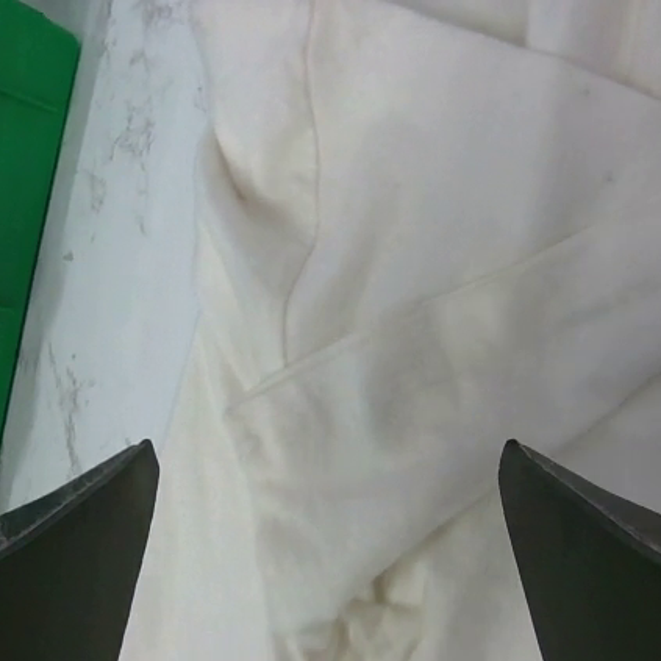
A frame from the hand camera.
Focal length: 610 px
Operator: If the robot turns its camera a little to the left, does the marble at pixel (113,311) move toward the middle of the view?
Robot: yes
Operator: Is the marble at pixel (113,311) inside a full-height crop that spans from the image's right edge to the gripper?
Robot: no
